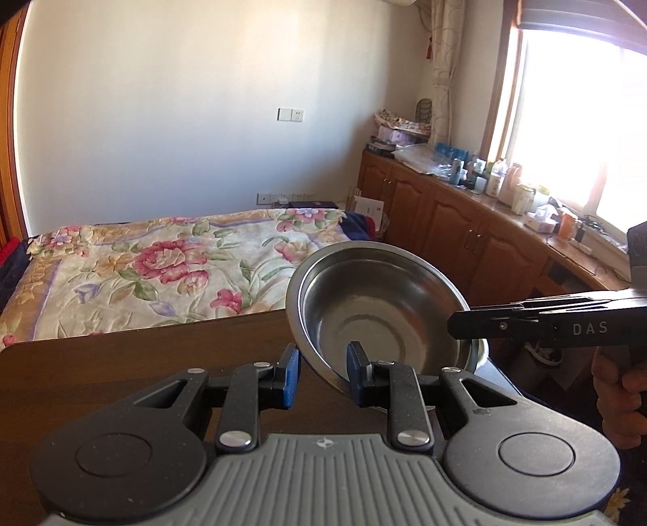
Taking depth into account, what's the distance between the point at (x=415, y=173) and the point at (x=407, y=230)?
Somewhere around 0.34 m.
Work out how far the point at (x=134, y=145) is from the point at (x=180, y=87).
About 0.43 m.
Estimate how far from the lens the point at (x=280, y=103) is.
That's 1.61 m.
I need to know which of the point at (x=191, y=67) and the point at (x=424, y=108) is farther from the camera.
The point at (x=424, y=108).
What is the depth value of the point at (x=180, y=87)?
The depth is 1.30 m.
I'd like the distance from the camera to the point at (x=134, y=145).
About 1.36 m from the camera.
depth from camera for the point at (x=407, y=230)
It's about 1.70 m away.
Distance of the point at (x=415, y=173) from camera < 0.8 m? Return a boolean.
false
